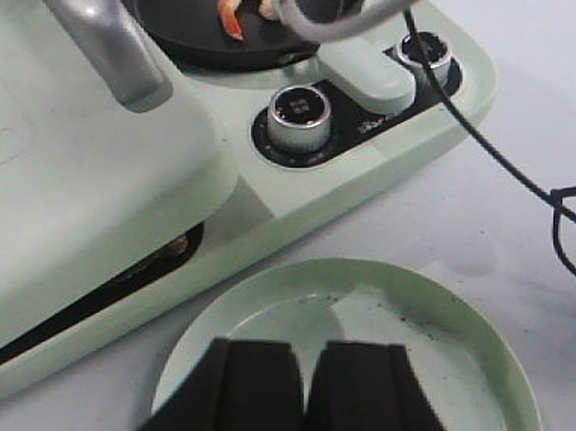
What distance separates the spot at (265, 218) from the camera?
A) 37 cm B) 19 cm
A

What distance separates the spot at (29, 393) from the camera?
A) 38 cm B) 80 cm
A

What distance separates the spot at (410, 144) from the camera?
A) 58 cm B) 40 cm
B

